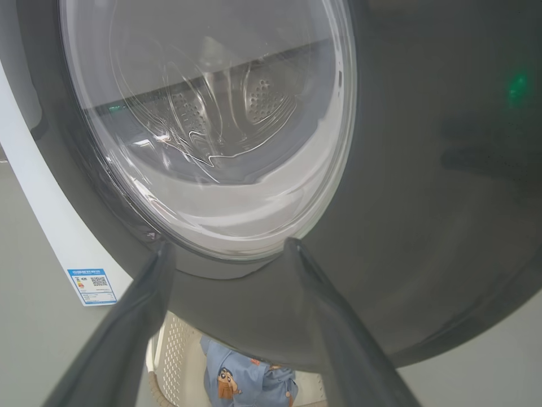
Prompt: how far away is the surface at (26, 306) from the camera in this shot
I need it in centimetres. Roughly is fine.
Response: 53

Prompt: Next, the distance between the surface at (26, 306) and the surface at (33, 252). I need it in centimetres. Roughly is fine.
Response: 18

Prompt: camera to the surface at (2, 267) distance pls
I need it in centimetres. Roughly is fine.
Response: 60

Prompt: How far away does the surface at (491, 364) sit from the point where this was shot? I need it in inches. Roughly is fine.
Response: 22

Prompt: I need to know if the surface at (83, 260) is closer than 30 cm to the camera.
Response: no

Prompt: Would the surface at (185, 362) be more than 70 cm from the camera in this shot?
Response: no

